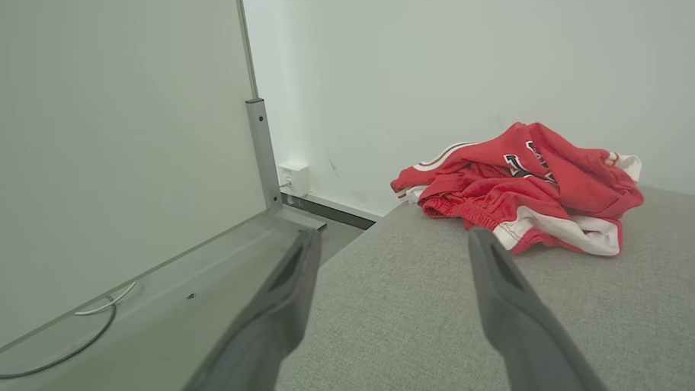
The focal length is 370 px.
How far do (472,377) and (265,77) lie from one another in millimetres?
928

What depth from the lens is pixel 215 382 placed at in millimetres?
62

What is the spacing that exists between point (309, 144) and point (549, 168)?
800 millimetres

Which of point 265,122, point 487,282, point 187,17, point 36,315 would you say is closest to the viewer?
point 487,282

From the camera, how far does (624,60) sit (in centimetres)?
56.9

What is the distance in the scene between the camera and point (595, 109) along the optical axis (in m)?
0.614

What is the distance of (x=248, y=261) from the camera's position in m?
0.984

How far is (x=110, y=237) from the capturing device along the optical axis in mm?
755

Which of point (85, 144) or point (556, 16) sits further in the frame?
point (85, 144)

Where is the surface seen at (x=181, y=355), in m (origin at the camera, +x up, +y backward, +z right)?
(-0.299, -0.691, -0.308)

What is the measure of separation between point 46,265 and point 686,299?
908 millimetres

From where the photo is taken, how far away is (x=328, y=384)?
0.244 meters

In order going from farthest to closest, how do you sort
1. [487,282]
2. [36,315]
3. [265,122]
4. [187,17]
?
[265,122] > [187,17] > [36,315] > [487,282]

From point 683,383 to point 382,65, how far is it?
2.581 ft

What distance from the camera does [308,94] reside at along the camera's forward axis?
3.338 ft

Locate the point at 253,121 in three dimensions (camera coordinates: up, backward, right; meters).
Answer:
(0.179, -0.947, -0.225)

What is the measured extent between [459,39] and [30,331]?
96.3 centimetres

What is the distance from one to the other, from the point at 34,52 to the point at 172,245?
417mm

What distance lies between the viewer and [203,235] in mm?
906

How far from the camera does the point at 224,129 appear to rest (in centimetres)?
90.2

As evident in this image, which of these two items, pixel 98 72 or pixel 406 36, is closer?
pixel 98 72

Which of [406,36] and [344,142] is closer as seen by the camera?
[406,36]

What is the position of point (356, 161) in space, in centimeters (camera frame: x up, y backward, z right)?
(9.0, -98.6, 2.6)
